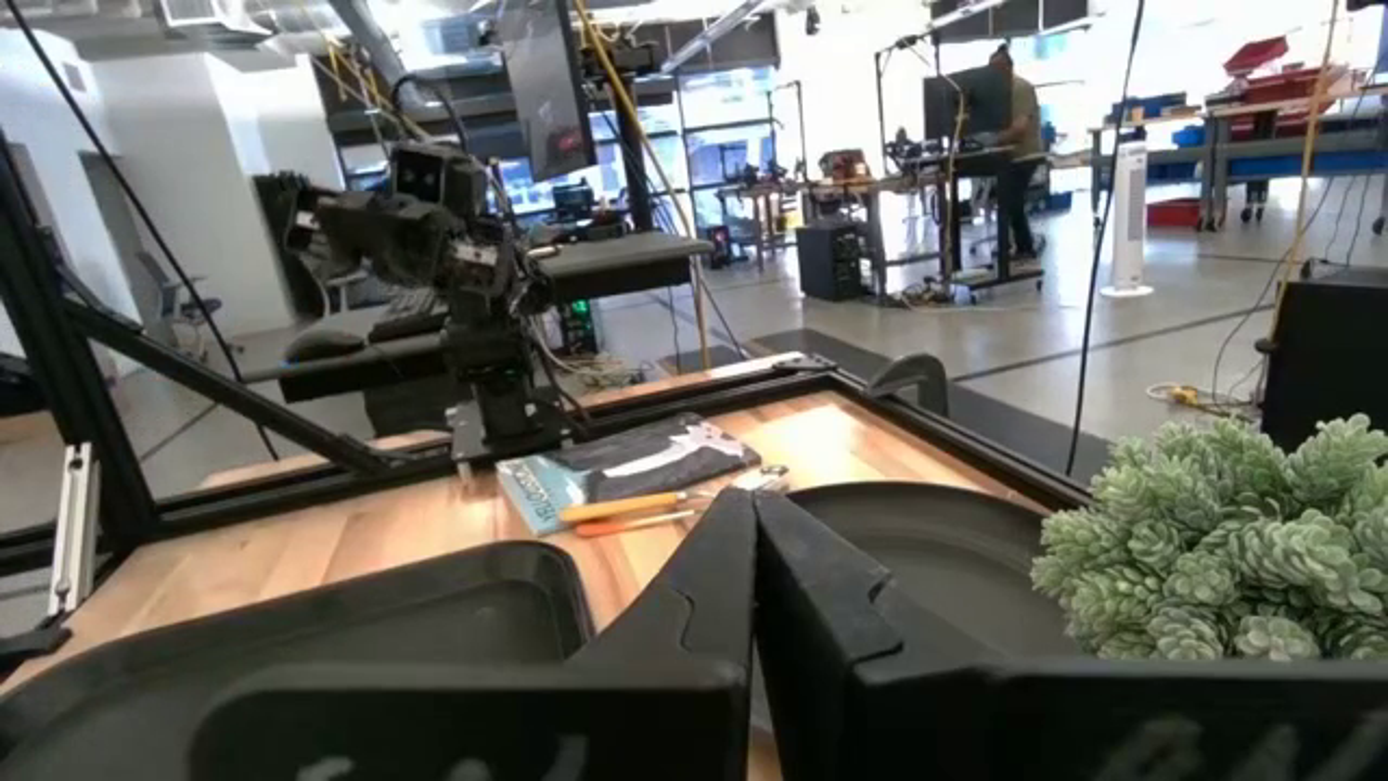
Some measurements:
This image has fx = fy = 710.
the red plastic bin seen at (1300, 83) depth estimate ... 429 cm
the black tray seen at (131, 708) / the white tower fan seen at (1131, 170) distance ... 545 cm
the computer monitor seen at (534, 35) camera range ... 118 cm
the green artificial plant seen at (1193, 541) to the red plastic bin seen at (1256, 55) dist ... 601 cm
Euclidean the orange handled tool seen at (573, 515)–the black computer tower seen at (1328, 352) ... 234 cm
